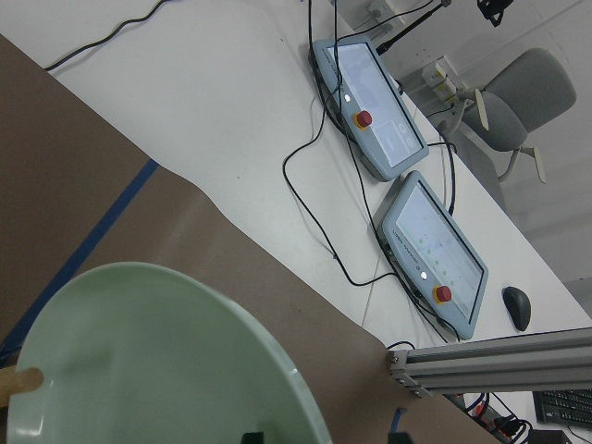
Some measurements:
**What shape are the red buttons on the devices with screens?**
Round

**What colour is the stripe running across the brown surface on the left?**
The stripe is dark blue.

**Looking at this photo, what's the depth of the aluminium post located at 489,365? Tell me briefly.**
The depth is 17.9 inches.

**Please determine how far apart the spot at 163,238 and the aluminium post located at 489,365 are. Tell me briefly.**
My estimate is 14.2 inches.

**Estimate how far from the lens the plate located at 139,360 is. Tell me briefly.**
8.6 inches, roughly.

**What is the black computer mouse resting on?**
A white table

